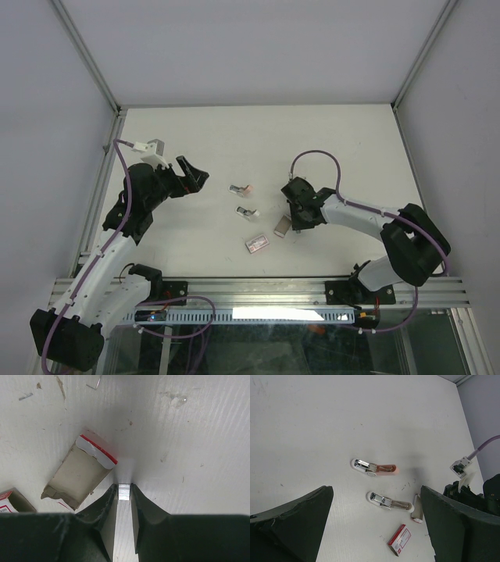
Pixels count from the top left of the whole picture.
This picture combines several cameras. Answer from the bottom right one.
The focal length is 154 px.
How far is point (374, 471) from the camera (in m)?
0.367
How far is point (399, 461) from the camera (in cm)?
44.9
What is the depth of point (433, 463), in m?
0.535
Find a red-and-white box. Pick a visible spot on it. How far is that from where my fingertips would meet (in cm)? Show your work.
Where the fingertips would meet: at (375, 488), depth ~ 14.9 cm
Red-and-white box: at (400, 540), depth ~ 37.2 cm
Ahead = object depth - fingertip depth = 37.2 - 14.9 = 22.3 cm
Right of the fingertips ~ 6.2 cm
Down from the fingertips ~ 15.4 cm
Total distance = sqrt(ahead**2 + right**2 + down**2) = sqrt(22.3**2 + 6.2**2 + 15.4**2) = 27.8 cm
